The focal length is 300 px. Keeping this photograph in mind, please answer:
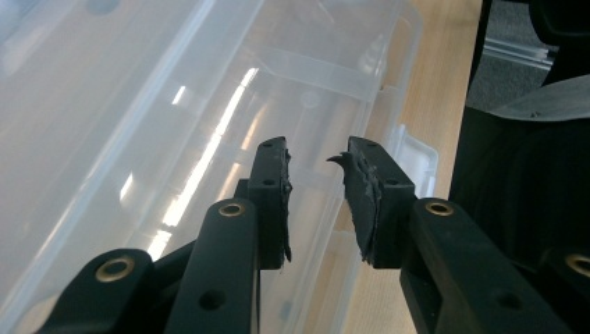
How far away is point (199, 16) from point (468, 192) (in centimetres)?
41.4

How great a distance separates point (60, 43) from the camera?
40.7 centimetres

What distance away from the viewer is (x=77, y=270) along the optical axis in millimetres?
290

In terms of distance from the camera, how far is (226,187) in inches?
12.46

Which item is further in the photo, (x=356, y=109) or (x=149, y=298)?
(x=356, y=109)

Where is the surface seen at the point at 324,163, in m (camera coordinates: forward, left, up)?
(0.323, -0.034, 0.003)

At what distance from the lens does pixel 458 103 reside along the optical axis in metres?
0.347

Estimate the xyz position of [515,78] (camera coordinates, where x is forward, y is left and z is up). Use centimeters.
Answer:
(111.8, -83.1, 32.8)

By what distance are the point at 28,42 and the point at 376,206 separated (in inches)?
21.08

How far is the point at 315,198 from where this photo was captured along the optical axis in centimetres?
30.9

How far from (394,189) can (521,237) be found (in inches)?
10.52

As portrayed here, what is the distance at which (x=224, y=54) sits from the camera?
388mm

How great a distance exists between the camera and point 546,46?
1167 mm

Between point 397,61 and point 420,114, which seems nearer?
point 420,114

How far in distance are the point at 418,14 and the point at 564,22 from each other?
6.36 inches

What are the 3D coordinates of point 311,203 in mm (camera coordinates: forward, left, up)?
(307, -18, -38)

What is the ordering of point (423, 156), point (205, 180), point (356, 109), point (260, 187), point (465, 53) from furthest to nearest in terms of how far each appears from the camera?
point (465, 53) → point (356, 109) → point (205, 180) → point (423, 156) → point (260, 187)

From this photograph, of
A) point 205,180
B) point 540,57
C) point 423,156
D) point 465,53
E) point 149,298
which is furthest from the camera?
point 540,57

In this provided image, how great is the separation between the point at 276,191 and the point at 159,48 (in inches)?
15.53

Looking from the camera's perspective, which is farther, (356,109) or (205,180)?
(356,109)

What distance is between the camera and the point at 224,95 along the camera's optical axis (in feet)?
1.188

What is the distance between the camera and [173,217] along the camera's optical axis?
0.306 meters

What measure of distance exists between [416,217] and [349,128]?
27.3 centimetres
